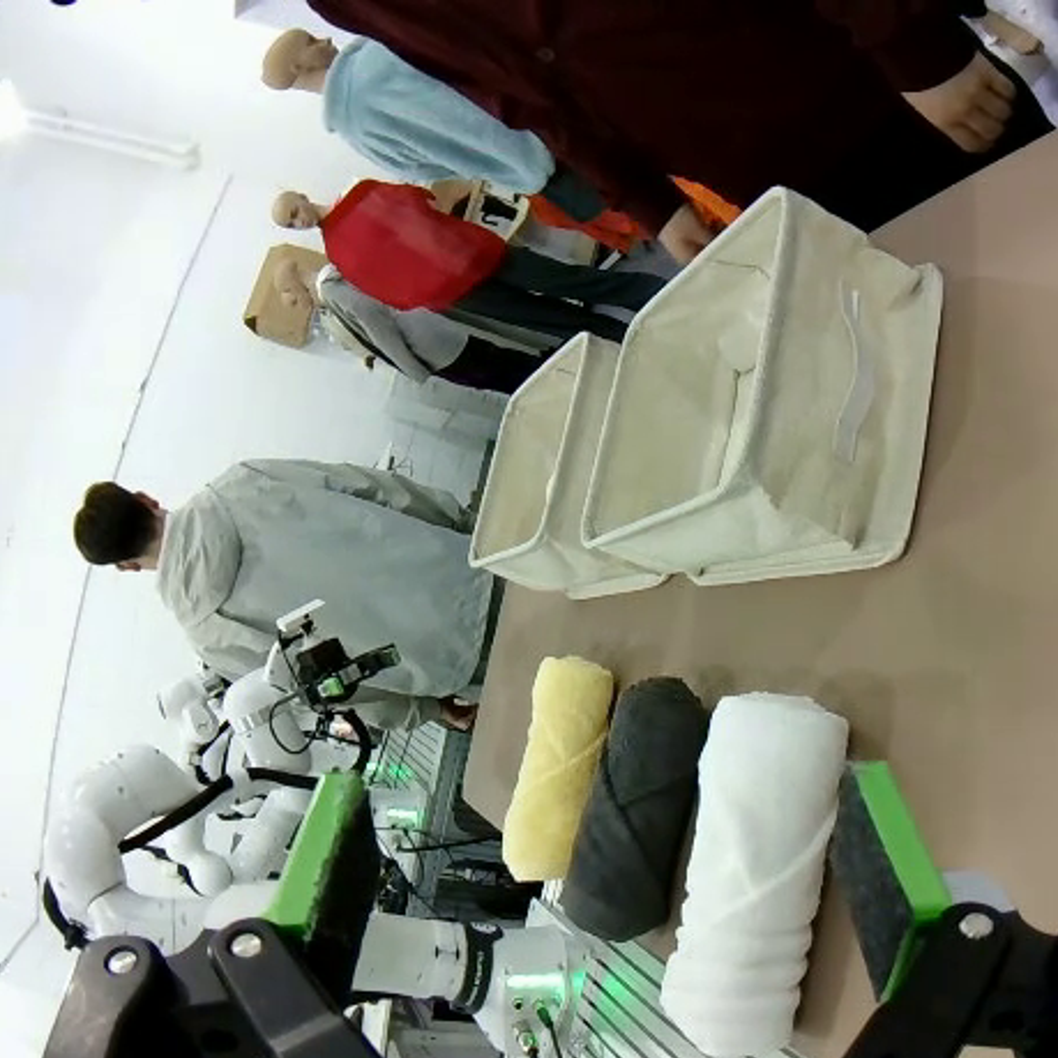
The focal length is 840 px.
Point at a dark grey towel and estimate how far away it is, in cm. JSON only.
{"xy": [628, 847], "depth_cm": 61.4}
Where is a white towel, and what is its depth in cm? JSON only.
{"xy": [771, 766], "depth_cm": 46.6}
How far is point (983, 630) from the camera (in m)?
0.428
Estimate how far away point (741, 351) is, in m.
0.727
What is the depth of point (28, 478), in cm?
404.0
